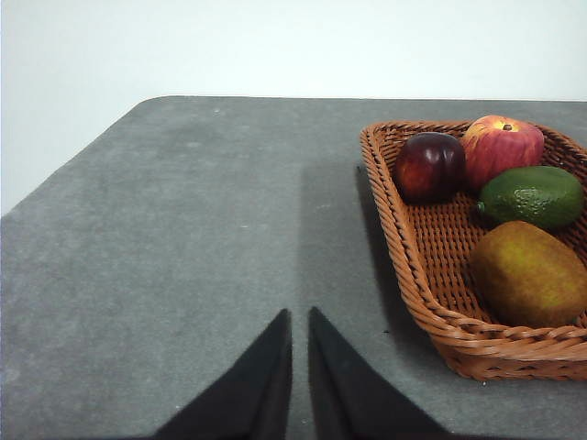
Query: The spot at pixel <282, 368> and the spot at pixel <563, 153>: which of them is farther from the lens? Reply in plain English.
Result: In terms of distance to the camera, between the spot at pixel <282, 368> and the spot at pixel <563, 153> the larger belongs to the spot at pixel <563, 153>.
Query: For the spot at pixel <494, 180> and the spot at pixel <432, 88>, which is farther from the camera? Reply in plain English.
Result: Between the spot at pixel <432, 88> and the spot at pixel <494, 180>, the one that lies farther from the camera is the spot at pixel <432, 88>.
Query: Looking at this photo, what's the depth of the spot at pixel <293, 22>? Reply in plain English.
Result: In camera coordinates, the spot at pixel <293, 22> has a depth of 65.1 cm.
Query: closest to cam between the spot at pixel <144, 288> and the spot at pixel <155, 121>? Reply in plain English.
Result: From the camera's viewpoint, the closer of the spot at pixel <144, 288> and the spot at pixel <155, 121> is the spot at pixel <144, 288>.
